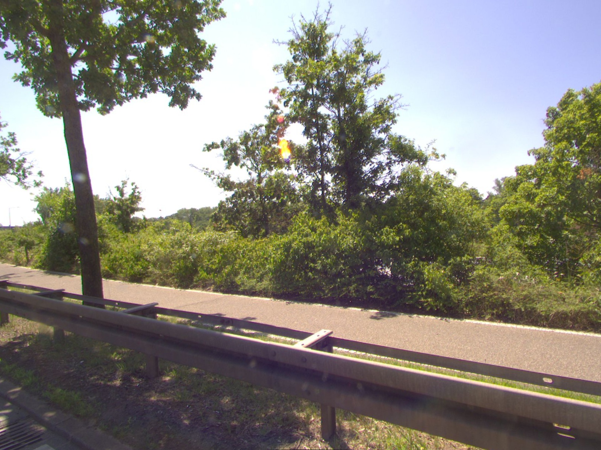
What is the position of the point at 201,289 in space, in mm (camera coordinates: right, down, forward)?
(-2282, 1426, 8518)

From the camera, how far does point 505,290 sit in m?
5.30

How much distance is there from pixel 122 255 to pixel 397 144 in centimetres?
824

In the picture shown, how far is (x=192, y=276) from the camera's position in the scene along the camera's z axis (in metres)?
9.31

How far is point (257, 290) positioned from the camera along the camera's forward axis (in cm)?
756

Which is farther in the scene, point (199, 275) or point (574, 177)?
point (199, 275)

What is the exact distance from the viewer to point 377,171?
9331mm

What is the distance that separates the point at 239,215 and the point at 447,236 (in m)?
12.1

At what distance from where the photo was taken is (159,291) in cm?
856

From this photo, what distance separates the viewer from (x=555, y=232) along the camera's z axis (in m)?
7.55

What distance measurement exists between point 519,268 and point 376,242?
2200 millimetres

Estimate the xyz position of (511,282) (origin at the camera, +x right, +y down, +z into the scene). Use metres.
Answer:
(3.03, 0.80, 5.22)

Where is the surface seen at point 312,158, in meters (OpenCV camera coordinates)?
(0.30, -1.60, 9.28)

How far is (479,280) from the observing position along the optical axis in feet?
17.7

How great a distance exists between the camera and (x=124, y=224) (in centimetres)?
1976

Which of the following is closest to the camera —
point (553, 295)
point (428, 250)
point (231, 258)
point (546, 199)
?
point (553, 295)

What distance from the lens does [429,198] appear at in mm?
6922

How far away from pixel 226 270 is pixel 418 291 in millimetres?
4237

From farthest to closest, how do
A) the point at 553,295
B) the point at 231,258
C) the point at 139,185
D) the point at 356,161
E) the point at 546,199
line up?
the point at 139,185 > the point at 356,161 > the point at 231,258 > the point at 546,199 > the point at 553,295

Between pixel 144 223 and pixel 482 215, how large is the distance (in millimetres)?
19607

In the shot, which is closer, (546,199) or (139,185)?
(546,199)

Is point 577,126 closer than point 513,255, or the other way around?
point 513,255

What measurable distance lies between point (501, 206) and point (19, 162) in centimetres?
1613
